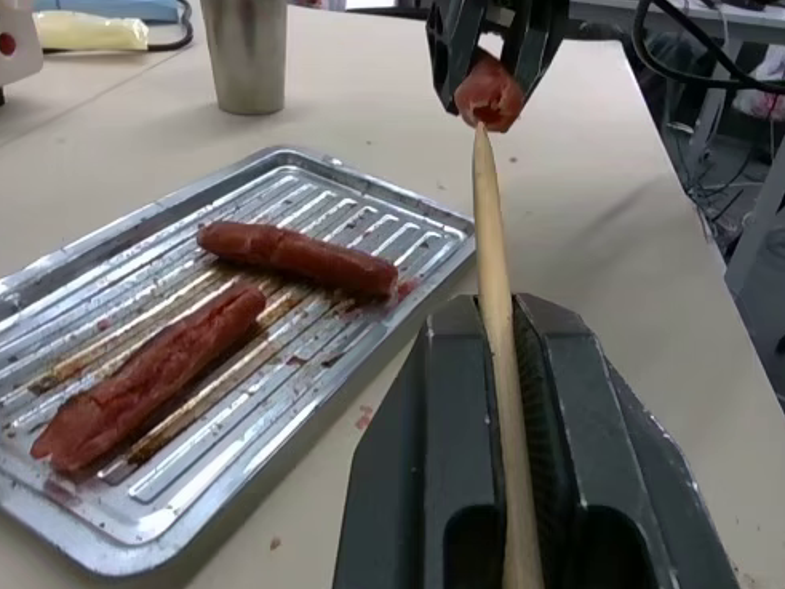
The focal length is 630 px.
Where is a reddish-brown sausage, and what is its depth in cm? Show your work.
Pixel: (490, 98)
Edges: (463, 80), (521, 112)
Size in pixels = √((521 - 463)² + (112 - 80)²) = 66 px
Actual size ≈ 1.8 cm
Depth = focal length · actual size / size in pixels = 630 · 1.8 / 66 = 17.2 cm
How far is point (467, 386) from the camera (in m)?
0.070
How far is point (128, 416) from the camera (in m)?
0.203
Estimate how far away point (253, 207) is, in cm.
34.4
